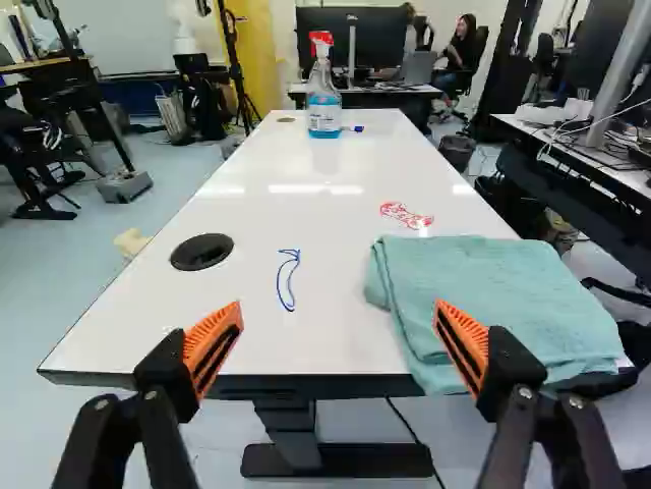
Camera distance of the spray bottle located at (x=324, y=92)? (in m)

0.72 m

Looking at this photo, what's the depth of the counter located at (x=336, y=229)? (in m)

0.41 m

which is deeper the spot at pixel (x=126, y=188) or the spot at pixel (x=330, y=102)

the spot at pixel (x=126, y=188)

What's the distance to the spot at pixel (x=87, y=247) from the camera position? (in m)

1.57 m

